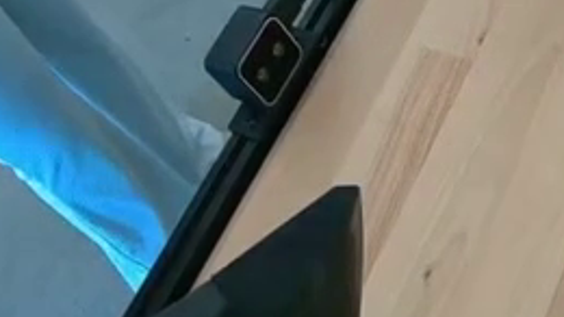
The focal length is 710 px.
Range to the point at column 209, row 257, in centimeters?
It's 42.8 cm away.
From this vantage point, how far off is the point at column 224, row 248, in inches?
About 16.6 in from the camera.
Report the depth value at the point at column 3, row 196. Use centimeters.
It's about 155.0 cm away.
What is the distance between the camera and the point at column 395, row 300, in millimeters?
I'd estimate 364 mm.
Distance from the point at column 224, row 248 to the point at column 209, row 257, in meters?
Somewhere around 0.012 m.
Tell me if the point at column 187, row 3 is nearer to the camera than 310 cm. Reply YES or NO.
YES
